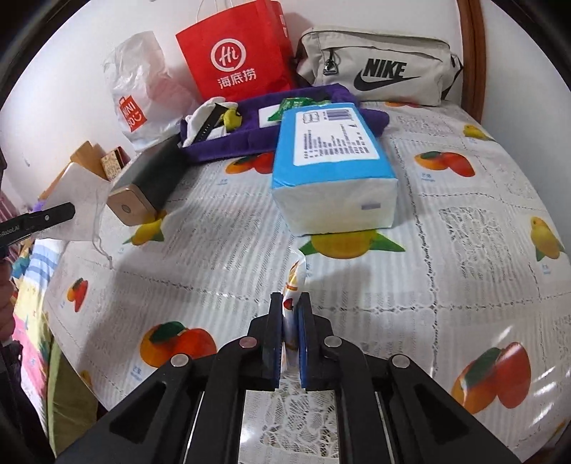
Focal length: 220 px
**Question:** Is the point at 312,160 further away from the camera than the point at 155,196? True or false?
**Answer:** False

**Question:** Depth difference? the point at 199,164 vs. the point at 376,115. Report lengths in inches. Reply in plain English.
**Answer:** 3.0 inches behind.

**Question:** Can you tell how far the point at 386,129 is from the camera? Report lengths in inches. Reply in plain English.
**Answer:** Approximately 11.0 inches.

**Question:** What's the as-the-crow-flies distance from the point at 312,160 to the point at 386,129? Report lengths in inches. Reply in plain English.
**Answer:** 8.4 inches or so.

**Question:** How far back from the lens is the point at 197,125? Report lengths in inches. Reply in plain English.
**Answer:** Depth: 13.5 inches.

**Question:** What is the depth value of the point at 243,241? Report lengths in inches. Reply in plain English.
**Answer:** Somewhere near 7.8 inches.

